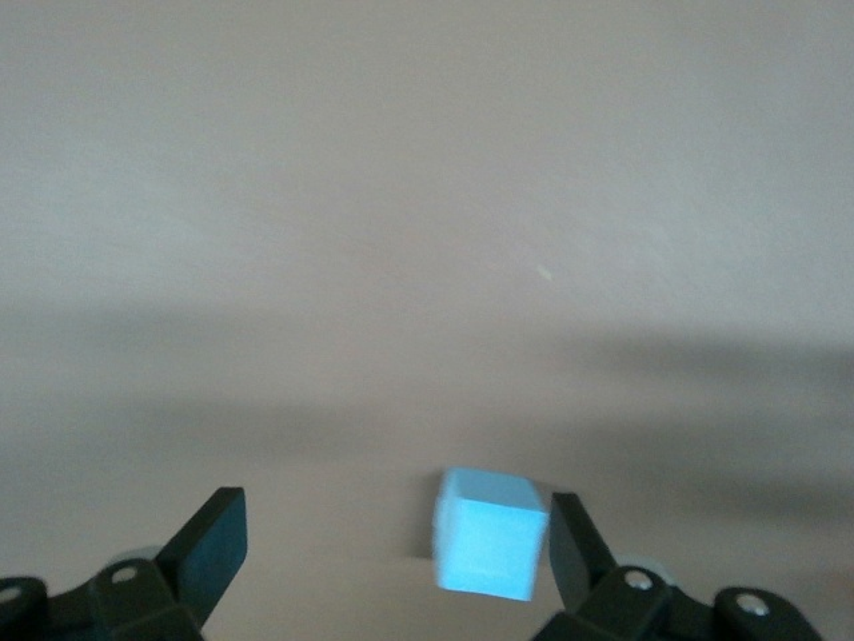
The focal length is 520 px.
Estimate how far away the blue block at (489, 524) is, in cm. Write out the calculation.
Real size ≈ 7.8 cm
Edge pixels: (478, 593), (498, 473)
Apparent size = √((498 - 478)² + (593 - 473)²) = 122 px
Distance = focal length · real size / apparent size = 520 · 7.8 / 122 = 33.2 cm
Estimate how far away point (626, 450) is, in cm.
37.5
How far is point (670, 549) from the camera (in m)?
0.382
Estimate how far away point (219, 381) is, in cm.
36.4
